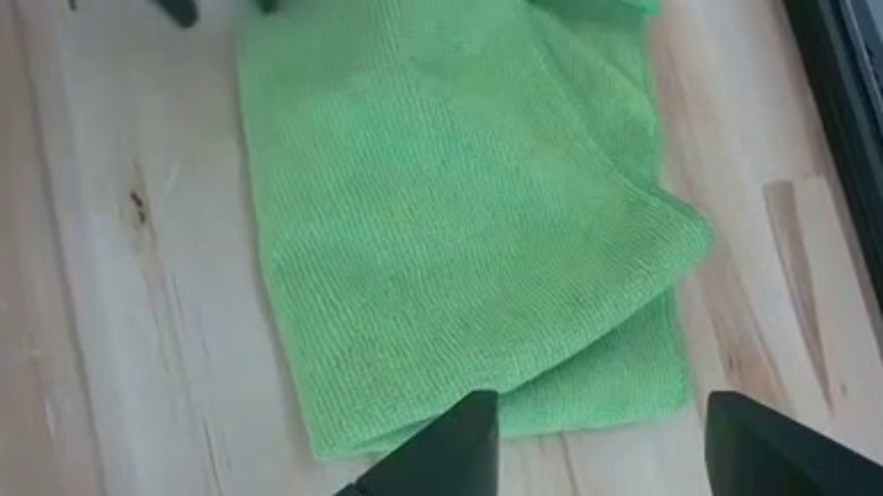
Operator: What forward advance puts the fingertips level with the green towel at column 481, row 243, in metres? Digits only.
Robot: 0.158
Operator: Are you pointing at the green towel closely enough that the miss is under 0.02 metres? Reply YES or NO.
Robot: NO
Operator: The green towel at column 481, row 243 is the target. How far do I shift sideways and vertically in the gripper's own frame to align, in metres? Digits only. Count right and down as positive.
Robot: [-0.030, 0.022]
